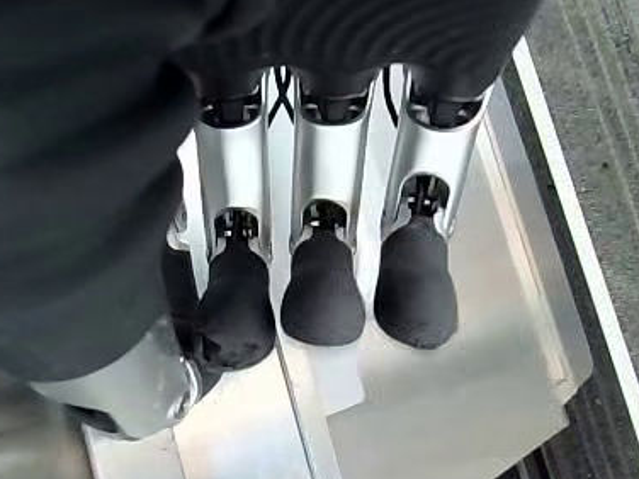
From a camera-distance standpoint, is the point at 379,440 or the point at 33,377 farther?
the point at 379,440

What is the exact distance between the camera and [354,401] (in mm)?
143

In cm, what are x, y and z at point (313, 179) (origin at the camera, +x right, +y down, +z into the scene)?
(-0.1, -1.5, 13.5)

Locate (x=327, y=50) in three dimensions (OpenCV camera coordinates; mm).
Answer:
(1, -28, 83)

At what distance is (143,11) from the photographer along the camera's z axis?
47 millimetres

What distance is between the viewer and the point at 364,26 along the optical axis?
0.081m

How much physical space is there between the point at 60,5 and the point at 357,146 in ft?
0.332

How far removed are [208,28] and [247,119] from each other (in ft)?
0.186

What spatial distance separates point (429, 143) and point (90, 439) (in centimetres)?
9.5

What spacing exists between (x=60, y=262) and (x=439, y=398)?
0.488ft

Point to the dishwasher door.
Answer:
(437, 403)

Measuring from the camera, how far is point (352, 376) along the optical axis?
0.481 feet

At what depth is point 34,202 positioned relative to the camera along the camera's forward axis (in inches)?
1.89

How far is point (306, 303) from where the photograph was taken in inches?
4.42

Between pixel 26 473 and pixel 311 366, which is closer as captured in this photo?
pixel 26 473

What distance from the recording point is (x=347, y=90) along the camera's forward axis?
0.399 feet

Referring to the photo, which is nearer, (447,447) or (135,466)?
(135,466)

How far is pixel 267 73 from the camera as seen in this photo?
130 millimetres
